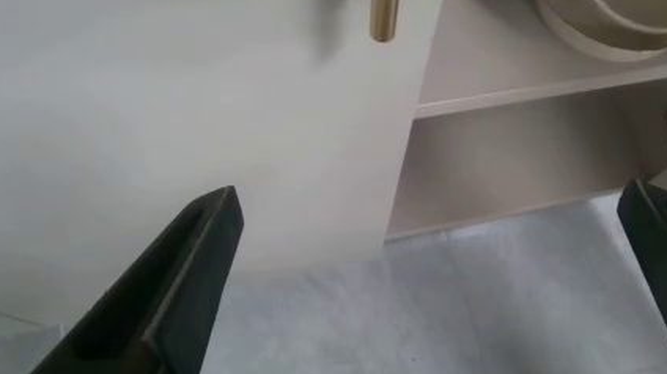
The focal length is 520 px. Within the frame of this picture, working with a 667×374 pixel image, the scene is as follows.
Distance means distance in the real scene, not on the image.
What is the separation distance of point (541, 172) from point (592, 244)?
0.191 metres

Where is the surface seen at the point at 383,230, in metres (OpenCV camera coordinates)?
(0.054, 0.046, 0.539)

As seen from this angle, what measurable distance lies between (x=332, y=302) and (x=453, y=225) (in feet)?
0.655

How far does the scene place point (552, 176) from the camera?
633 mm

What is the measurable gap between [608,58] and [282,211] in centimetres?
28.5

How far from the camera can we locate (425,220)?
1.996 ft

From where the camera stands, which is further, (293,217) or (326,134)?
(293,217)

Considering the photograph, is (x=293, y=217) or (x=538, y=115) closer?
(x=293, y=217)

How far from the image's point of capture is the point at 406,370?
66.1 cm

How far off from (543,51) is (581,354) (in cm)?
47.6

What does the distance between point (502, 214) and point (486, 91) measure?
28.8 centimetres

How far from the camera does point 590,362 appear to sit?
26.14 inches

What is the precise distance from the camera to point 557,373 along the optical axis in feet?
2.160

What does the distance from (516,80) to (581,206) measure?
46.0cm

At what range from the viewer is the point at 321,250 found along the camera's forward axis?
0.549 m

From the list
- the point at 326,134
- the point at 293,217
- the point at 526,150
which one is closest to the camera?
the point at 326,134

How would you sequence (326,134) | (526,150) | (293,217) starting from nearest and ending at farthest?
(326,134), (293,217), (526,150)

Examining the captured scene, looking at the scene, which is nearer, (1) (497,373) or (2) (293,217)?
(2) (293,217)

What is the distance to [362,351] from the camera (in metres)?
0.670

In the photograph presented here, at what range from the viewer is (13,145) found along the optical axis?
261 millimetres

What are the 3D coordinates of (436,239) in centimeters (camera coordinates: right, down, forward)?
(15.1, 7.7, 73.5)

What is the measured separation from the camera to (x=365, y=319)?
0.687 metres

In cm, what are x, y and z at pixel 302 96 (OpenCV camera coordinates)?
(-1.5, -4.7, 27.9)
